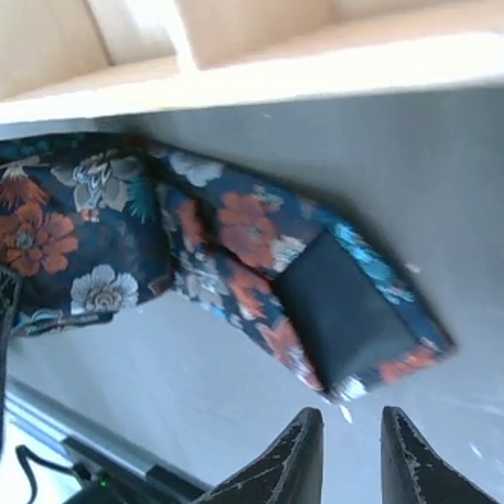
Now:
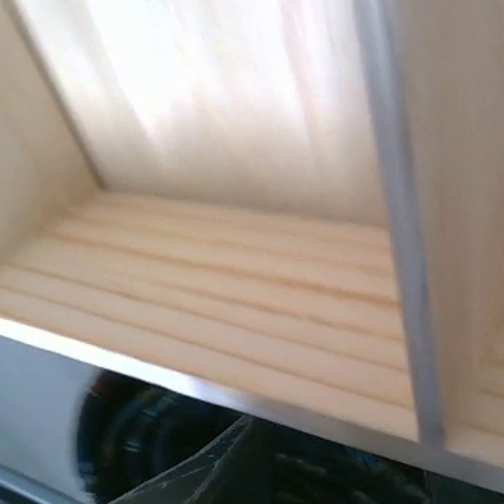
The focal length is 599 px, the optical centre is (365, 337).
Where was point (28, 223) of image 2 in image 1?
[52, 70]
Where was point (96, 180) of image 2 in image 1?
[107, 58]
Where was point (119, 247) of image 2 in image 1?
[100, 75]
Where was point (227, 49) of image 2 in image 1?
out of view
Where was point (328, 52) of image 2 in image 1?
out of view
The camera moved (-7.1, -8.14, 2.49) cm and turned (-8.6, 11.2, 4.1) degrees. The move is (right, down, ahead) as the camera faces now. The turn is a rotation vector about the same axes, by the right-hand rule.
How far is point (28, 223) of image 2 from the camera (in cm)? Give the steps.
Same point in image 1: (52, 70)
Lens distortion: small
With the camera's turn undone = (52, 70) rotated by (8.6, -11.2, -4.1) degrees = (-184, -64)
Parallax in y = -64 - 223 = -287 px
Pixels from centre = -64 - 337 = -401 px
Depth = (focal length × move down - pixels from centre × move ahead) / parallax = (599 × (-8.14) - (-401) × 2.49) / (-287) = (-4875.86 - (-998.49)) / (-287) = -3877.37 / (-287) = 13.5 cm
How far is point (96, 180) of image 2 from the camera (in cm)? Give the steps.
Same point in image 1: (107, 58)
Lens distortion: small
With the camera's turn undone = (107, 58) rotated by (8.6, -11.2, -4.1) degrees = (-109, -77)
Parallax in y = -77 - 180 = -257 px
Pixels from centre = -77 - 337 = -414 px
Depth = (focal length × move down - pixels from centre × move ahead) / parallax = (599 × (-8.14) - (-414) × 2.49) / (-257) = (-4875.86 - (-1030.86)) / (-257) = -3845 / (-257) = 15.0 cm
